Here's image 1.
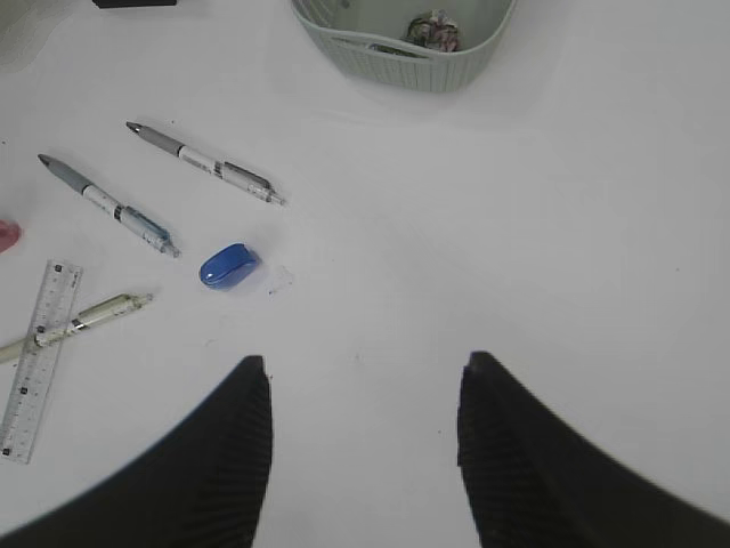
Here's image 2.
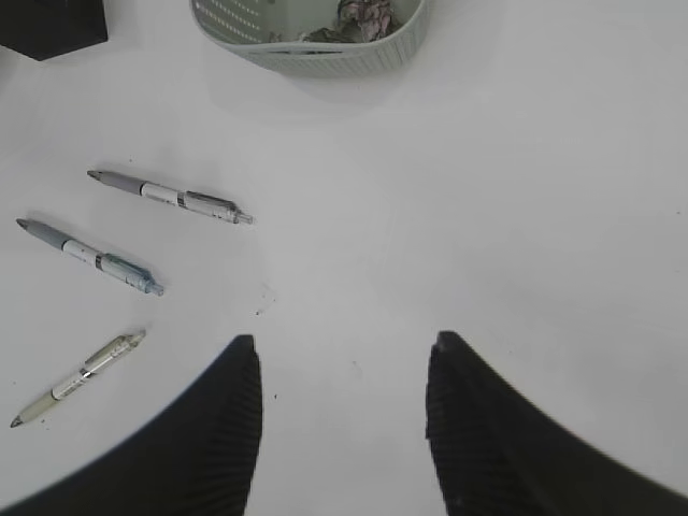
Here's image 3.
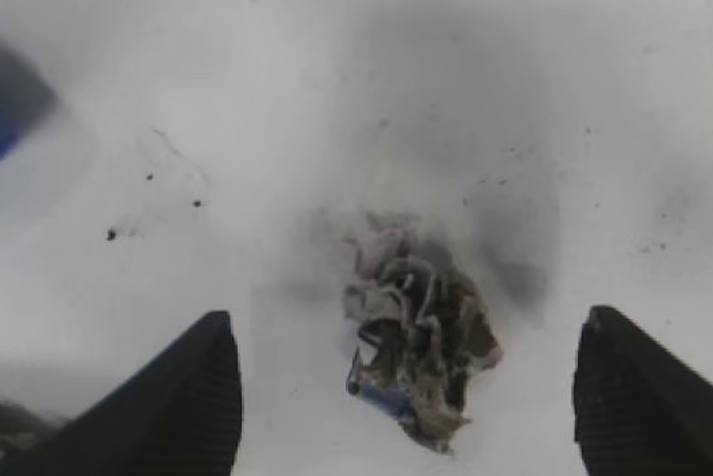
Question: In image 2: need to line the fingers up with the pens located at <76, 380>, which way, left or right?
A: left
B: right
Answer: A

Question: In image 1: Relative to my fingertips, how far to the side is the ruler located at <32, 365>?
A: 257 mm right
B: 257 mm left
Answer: B

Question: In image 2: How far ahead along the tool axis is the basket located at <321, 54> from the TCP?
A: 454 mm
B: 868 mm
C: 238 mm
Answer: C

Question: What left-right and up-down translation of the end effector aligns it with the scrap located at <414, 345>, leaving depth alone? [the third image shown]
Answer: 2 mm right, 2 mm down.

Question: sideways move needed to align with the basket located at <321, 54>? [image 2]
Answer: 7 mm left.

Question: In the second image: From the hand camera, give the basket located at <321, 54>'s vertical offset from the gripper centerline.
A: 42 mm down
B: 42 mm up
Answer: B

